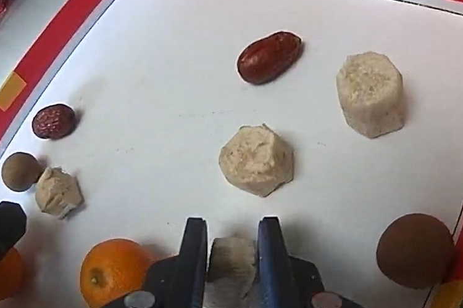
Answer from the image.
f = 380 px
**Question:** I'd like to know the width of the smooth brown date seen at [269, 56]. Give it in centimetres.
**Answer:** 1.8

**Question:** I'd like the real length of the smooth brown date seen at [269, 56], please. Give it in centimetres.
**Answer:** 3.2

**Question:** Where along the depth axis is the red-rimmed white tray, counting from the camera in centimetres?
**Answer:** 21.7

